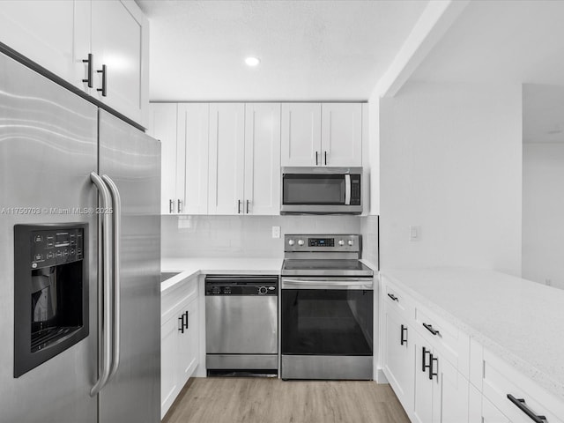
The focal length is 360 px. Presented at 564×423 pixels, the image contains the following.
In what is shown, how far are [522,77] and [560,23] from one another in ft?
2.68

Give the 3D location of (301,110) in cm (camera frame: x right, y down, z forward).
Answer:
(17, -88, 313)

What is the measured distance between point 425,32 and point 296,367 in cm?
240

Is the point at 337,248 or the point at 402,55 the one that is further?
the point at 337,248

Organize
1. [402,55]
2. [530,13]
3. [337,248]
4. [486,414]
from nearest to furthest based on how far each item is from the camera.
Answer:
[486,414] → [530,13] → [402,55] → [337,248]

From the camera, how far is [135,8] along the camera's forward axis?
1.70 meters

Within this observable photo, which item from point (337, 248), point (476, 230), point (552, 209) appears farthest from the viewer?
point (552, 209)

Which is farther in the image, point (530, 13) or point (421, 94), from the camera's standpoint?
point (421, 94)

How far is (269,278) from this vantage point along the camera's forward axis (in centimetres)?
280

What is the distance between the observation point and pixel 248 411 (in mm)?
2369

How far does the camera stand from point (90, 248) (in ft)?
3.49

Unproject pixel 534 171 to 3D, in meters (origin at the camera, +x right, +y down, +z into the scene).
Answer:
(3.38, -0.54, 4.80)

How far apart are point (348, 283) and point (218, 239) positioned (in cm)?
138

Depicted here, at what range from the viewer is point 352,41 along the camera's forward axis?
6.86 ft

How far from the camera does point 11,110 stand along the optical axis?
0.77 m

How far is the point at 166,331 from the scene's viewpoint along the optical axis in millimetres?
2072

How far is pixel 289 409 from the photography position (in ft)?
7.84

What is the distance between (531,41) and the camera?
2.05 metres

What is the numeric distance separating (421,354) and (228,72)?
218 centimetres

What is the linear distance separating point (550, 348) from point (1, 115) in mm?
1591

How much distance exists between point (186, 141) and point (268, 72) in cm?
104

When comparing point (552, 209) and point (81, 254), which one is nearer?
point (81, 254)

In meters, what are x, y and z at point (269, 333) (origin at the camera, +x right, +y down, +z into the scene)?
(-0.10, 0.95, 2.79)
